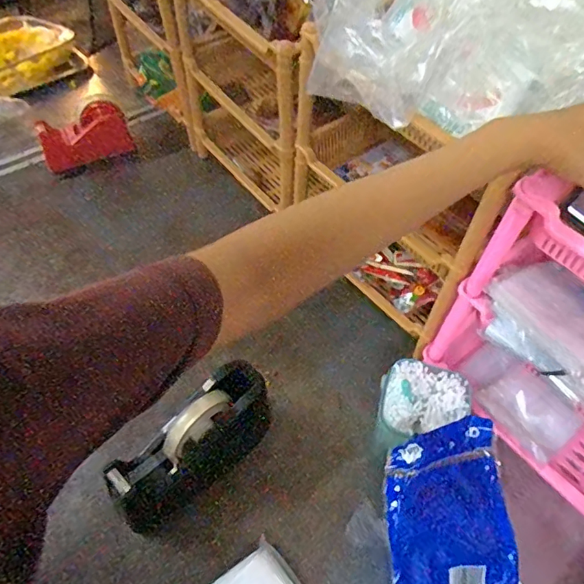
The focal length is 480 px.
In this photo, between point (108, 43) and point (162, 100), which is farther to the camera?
point (108, 43)

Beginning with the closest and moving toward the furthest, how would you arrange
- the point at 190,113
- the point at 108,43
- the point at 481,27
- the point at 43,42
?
the point at 481,27, the point at 190,113, the point at 43,42, the point at 108,43

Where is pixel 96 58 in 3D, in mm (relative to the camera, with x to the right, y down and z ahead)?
(-472, -564, 1169)

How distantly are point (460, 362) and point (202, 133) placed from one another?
1.989 feet

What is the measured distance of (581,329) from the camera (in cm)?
43.4

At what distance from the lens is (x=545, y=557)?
0.561 m

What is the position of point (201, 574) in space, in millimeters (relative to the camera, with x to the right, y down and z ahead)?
(-101, 316, 541)

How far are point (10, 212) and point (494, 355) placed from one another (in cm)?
88.5

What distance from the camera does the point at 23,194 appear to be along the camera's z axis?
0.923 m

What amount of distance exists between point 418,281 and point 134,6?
0.796 meters

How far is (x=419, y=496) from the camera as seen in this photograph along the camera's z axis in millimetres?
489

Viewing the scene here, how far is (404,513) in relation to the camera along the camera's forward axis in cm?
48.0

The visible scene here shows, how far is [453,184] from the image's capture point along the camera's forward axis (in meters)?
0.343

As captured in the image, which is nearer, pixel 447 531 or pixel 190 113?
pixel 447 531

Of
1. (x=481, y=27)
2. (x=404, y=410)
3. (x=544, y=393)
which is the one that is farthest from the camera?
(x=544, y=393)

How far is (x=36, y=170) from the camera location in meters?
0.924

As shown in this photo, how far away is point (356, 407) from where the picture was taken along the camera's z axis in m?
0.645

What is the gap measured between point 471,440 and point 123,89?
102.2 cm

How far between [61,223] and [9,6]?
2.953ft

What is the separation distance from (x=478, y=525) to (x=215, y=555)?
292 mm

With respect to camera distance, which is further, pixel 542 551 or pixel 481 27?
pixel 542 551

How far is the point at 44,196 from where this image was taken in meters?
0.931

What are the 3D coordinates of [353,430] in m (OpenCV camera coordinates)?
(0.079, 0.180, 0.627)
